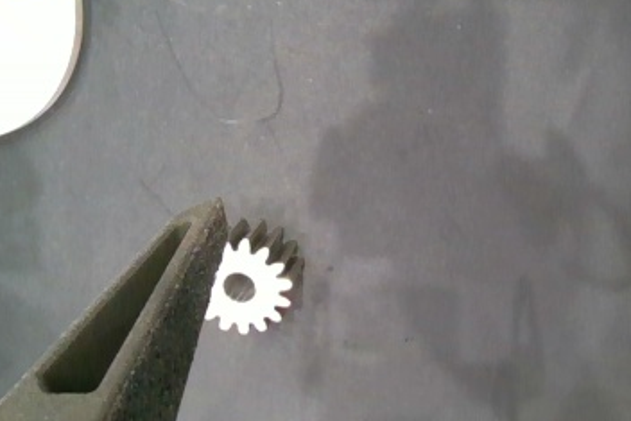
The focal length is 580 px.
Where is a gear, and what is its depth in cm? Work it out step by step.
Pixel: (262, 266)
Opposite edges: (241, 332), (272, 231)
Size in the image = sqrt((272 - 241)**2 + (332 - 231)**2) = 106 px
Physical size ~ 5.2 cm
Distance from the camera = focal length * physical size / size in the image = 580 * 5.2 / 106 = 28.5 cm
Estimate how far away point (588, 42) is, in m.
0.259
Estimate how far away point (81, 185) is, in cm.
29.5
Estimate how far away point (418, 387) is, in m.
0.326
